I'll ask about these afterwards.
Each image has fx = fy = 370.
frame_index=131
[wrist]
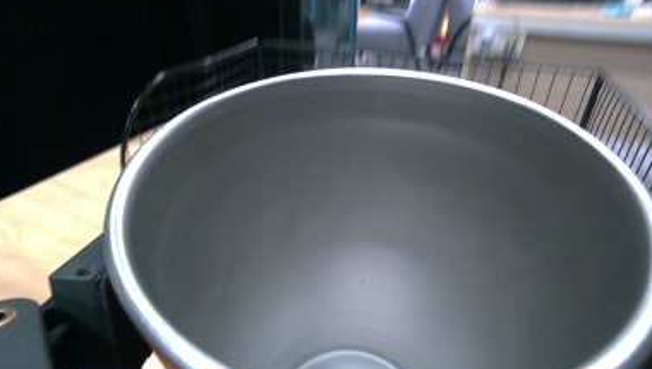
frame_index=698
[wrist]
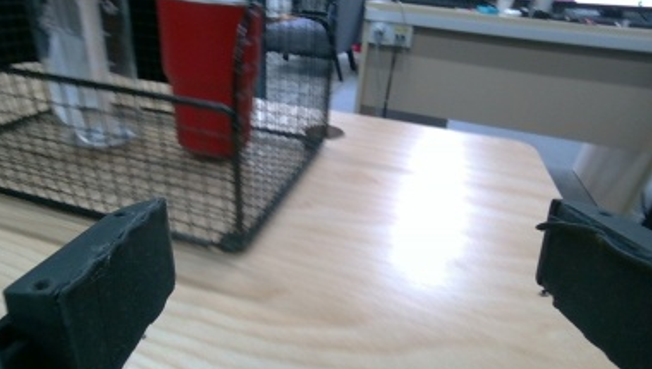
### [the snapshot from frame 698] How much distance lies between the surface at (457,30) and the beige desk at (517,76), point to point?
300 mm.

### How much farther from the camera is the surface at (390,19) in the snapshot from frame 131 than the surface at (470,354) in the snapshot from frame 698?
3094 mm.

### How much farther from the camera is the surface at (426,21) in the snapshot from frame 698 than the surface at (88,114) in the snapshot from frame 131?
276 mm.

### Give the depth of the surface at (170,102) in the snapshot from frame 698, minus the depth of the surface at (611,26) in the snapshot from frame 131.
-1051 mm.

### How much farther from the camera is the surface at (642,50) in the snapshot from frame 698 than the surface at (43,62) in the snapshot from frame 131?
294 mm.

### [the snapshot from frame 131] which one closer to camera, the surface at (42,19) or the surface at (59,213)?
The surface at (59,213).

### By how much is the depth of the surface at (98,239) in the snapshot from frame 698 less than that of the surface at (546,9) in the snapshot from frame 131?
1357 mm.

